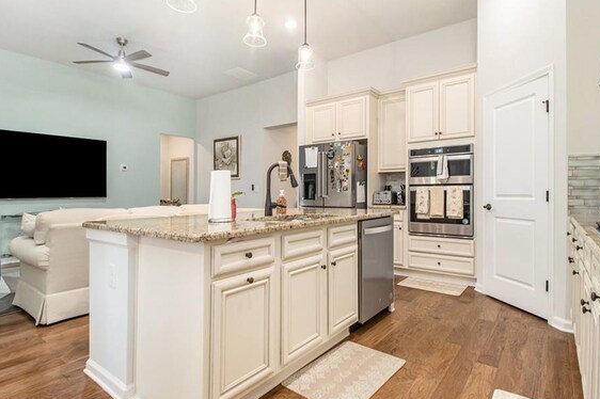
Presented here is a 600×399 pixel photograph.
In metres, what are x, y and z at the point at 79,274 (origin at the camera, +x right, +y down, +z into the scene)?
(-1.90, 0.65, 2.80)

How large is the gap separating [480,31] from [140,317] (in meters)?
4.06

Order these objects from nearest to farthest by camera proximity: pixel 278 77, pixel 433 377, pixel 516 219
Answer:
pixel 433 377, pixel 516 219, pixel 278 77

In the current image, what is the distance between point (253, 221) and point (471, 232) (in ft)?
8.86

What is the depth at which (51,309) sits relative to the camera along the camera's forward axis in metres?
2.64

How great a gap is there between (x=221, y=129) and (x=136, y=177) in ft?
6.38

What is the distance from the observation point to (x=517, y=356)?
204 centimetres

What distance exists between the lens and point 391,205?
4361 mm

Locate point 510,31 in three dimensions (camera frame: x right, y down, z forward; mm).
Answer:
(1988, -1583, 2988)

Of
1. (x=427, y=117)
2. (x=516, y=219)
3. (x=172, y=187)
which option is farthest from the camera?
(x=172, y=187)

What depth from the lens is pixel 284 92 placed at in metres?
5.90

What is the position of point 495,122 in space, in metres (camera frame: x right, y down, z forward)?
(1.93, -0.76, 3.11)

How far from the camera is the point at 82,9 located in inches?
150

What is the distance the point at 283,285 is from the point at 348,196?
8.87 feet

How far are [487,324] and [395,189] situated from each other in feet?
7.97

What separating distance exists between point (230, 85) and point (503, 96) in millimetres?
4967

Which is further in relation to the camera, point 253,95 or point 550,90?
point 253,95

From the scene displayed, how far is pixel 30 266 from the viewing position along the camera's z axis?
9.31 feet

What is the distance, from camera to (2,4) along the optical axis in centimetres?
374

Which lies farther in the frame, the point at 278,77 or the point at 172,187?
the point at 172,187

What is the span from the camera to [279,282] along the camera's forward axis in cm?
172

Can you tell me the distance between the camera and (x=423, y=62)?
14.5 feet
